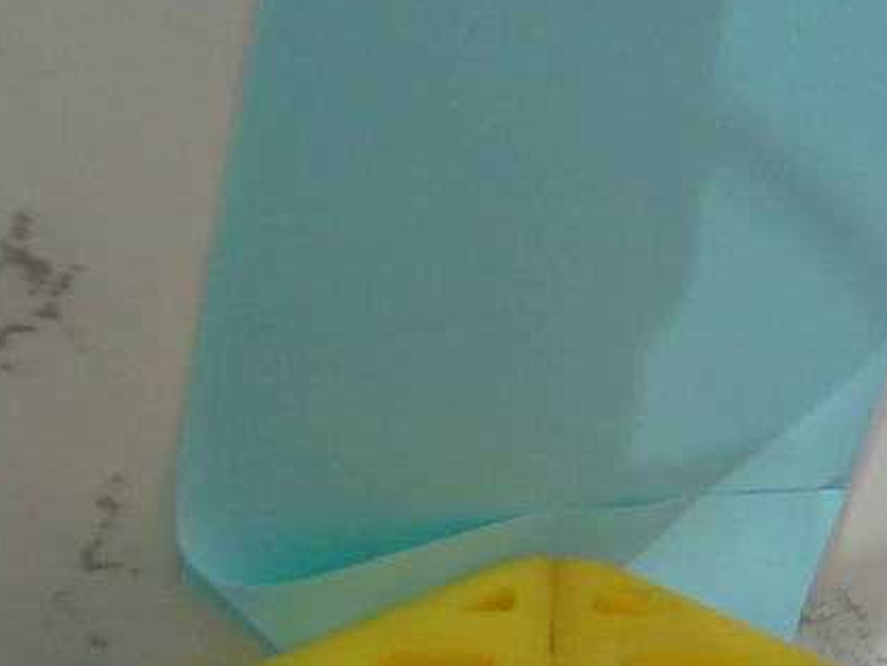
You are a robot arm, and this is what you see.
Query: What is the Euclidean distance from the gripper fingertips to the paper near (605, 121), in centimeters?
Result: 5.4
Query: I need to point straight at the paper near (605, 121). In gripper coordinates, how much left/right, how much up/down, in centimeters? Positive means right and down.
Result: [0.4, -5.3]
